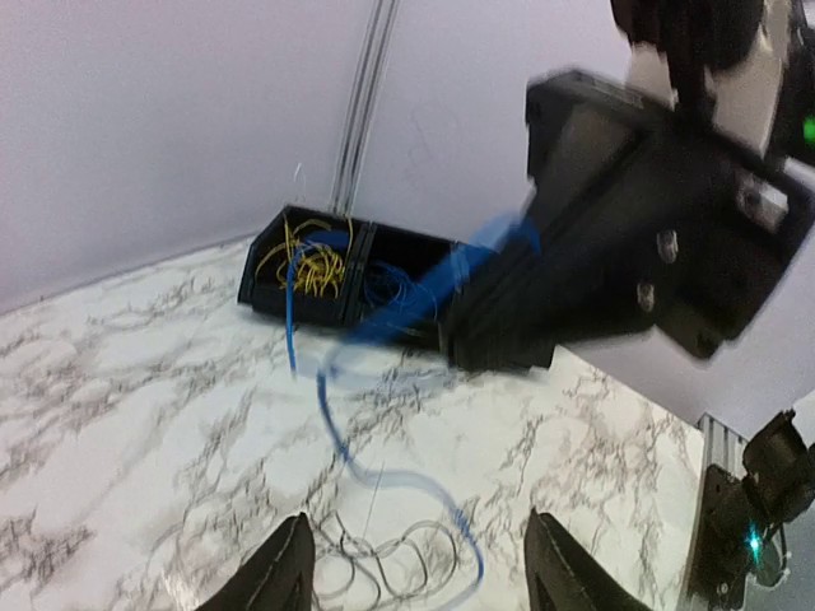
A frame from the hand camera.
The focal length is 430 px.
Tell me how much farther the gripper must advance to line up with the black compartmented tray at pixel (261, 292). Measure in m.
Looks like 0.355 m.
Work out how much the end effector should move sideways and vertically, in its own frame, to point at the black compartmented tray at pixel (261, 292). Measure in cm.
Move 17.0 cm left and 7.8 cm down.
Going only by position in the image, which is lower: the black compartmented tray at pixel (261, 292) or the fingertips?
The fingertips are lower in the image.
